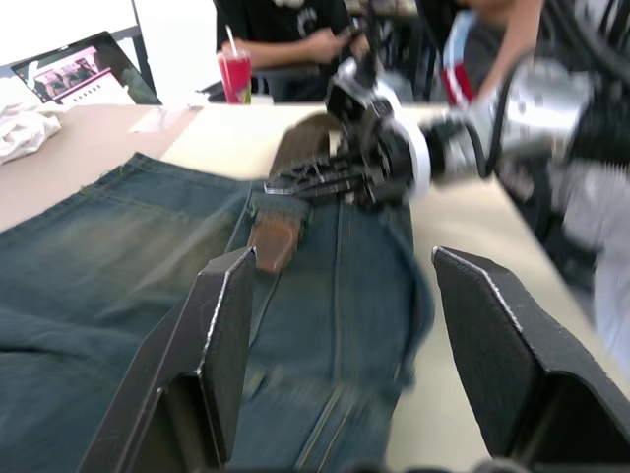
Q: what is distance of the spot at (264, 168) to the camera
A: 0.466 metres from the camera.
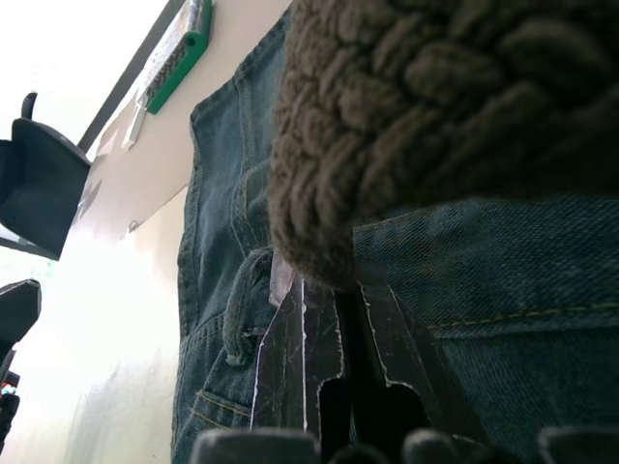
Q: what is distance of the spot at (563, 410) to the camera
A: 0.094 metres from the camera.
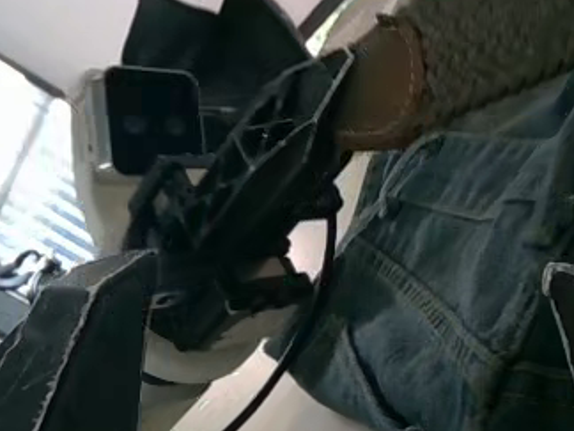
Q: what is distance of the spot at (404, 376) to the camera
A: 0.274 metres from the camera.
